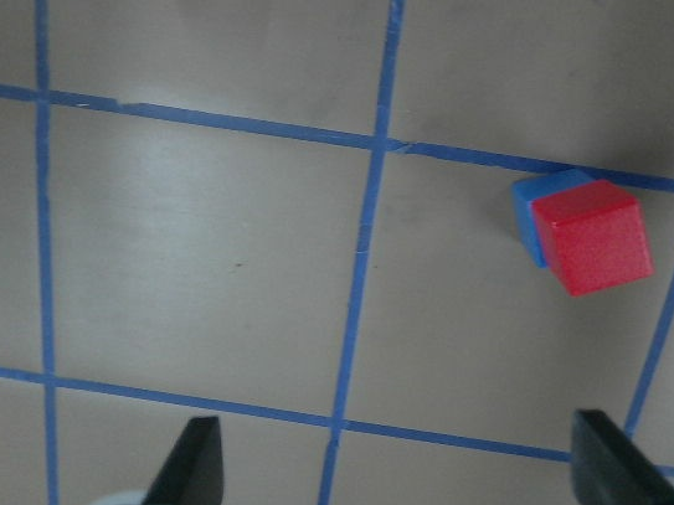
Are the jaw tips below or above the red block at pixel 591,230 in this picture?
In the picture, the jaw tips are below the red block at pixel 591,230.

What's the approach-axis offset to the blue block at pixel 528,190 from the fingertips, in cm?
Depth-wise, along the approach, the blue block at pixel 528,190 lies in front of the fingers by 24.1 cm.

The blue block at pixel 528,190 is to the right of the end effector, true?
Yes.

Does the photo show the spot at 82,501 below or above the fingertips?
In the photo, the spot at 82,501 is below the fingertips.

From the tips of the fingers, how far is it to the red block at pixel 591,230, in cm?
The straight-line distance between the gripper tips and the red block at pixel 591,230 is 21.9 cm.

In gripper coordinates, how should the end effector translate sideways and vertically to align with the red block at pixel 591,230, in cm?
To line the gripper up with the red block at pixel 591,230 in its own frame, it should move 12.6 cm to the right and 3.2 cm up.

